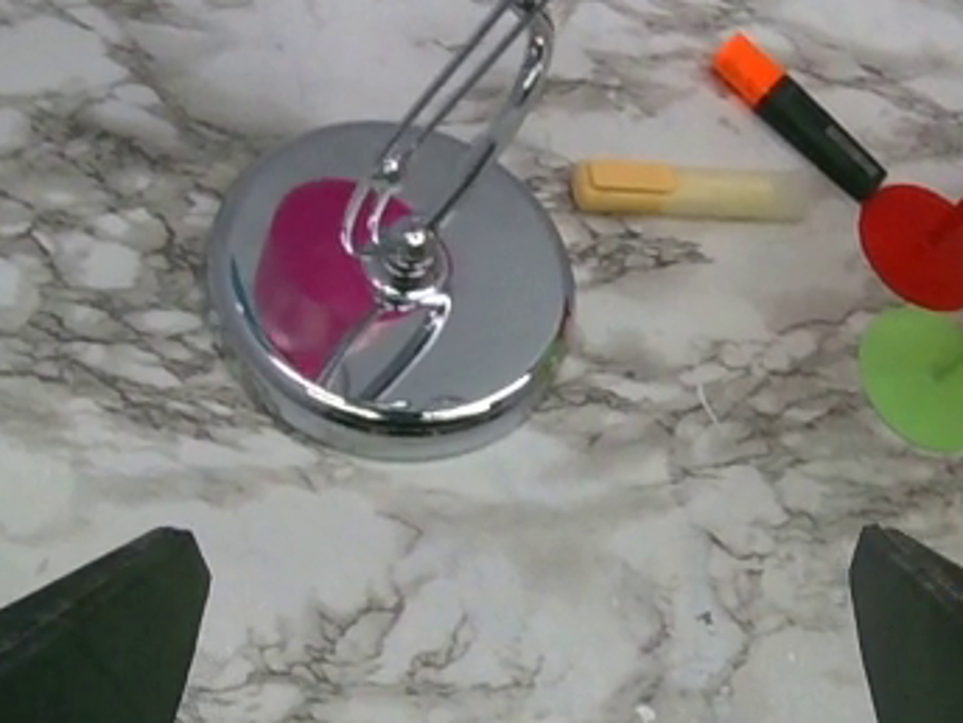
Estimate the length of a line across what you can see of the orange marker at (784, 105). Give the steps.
Physical span ~ 10.5 cm
Edge pixels: (723, 46), (875, 191)
Span in the image = sqrt((875 - 723)**2 + (191 - 46)**2) = 210 px
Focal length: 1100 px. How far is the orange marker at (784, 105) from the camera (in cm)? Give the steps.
Depth = focal length * physical span / span in the image = 1100 * 10.5 / 210 = 55.0 cm
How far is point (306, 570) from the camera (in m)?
0.391
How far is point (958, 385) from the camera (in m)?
0.521
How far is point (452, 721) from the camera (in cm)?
38.6
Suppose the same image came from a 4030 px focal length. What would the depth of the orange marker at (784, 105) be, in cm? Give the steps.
Depth = focal length * physical span / span in the image = 4030 * 10.5 / 210 = 201.5 cm
